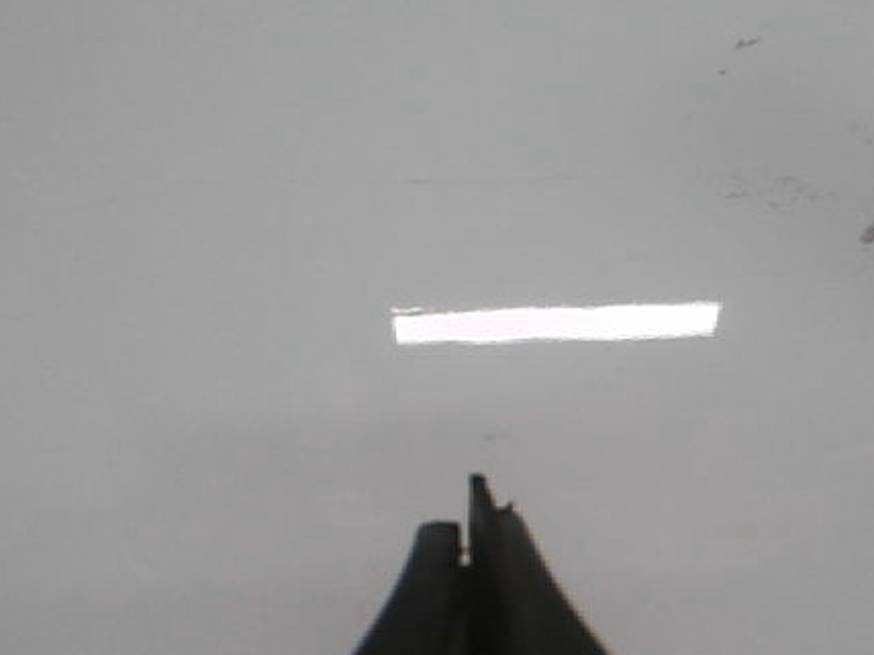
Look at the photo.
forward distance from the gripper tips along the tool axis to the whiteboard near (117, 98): 0.307 m.
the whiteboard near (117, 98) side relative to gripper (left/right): Left.
